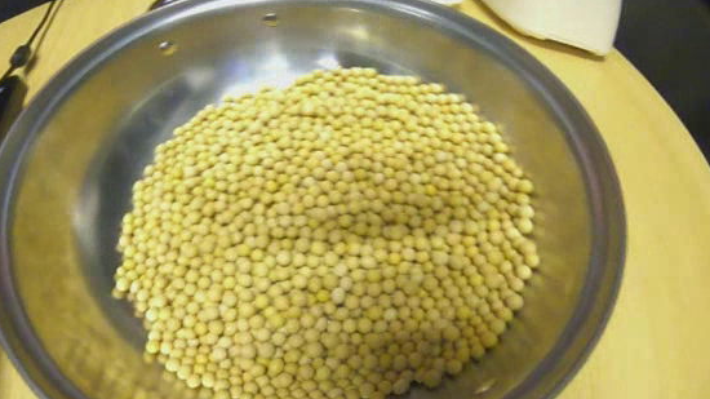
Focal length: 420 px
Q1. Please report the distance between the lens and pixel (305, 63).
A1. 24.2 cm

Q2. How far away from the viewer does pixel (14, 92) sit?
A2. 22.3 cm

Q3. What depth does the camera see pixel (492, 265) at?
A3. 17.9 cm

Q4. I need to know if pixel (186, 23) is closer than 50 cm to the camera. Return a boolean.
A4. true

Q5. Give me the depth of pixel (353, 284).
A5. 17.0 cm

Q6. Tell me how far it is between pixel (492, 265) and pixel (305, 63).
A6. 16.3 cm

